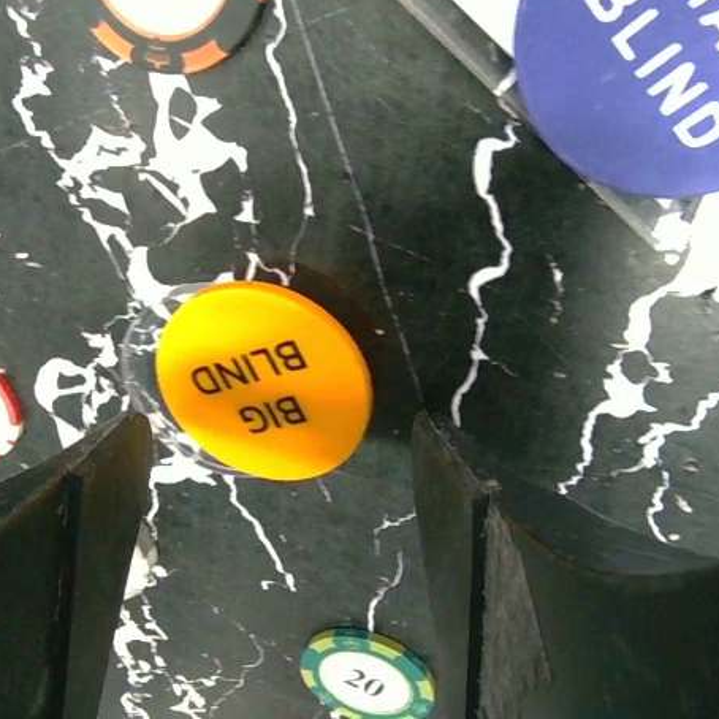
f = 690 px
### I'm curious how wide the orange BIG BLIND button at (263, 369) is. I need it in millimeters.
47 millimeters.

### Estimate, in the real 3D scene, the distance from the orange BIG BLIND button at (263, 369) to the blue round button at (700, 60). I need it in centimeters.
9.2 centimeters.

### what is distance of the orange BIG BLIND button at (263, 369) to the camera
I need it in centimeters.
14.4 centimeters.

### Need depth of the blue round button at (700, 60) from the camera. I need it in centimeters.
9.4 centimeters.

